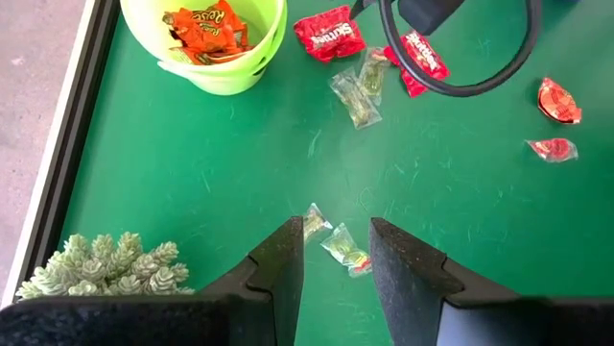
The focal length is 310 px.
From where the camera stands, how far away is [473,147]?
41.8 cm

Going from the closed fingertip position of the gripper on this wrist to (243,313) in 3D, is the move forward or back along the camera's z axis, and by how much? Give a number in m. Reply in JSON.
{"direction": "back", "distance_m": 0.071}

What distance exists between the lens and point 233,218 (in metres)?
0.378

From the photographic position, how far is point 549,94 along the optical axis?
0.421 metres

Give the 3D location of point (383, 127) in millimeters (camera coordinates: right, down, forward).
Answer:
(96, -64, 408)

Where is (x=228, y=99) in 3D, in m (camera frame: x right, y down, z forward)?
(-0.102, -0.097, 0.391)

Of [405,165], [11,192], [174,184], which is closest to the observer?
[174,184]

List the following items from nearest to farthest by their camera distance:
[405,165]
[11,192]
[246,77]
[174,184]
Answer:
[246,77] → [174,184] → [405,165] → [11,192]

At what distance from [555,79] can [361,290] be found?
406 millimetres

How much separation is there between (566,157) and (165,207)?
0.532 meters

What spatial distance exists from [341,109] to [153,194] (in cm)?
25.6

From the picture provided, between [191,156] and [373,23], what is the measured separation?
29.8 centimetres

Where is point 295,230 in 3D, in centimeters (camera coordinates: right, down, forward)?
(-0.4, 1.6, 9.3)

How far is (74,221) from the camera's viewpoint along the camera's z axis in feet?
1.179

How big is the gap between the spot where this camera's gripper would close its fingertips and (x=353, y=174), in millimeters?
293

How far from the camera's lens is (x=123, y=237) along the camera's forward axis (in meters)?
0.284

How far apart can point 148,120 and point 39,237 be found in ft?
0.571

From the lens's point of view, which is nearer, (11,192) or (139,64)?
(139,64)

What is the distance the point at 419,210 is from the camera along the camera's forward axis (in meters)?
0.403

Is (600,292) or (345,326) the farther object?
(600,292)

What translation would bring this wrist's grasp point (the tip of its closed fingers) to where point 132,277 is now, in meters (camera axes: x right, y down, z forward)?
(-0.156, 0.064, 0.145)

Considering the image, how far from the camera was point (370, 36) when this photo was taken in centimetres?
41.7

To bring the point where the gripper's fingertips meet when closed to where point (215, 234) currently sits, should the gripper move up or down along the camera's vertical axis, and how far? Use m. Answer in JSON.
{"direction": "down", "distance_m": 0.052}

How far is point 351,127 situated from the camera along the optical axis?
0.404 meters

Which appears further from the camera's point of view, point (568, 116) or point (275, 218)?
point (568, 116)

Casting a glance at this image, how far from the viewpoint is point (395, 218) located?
39.8cm

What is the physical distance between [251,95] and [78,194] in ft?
0.778
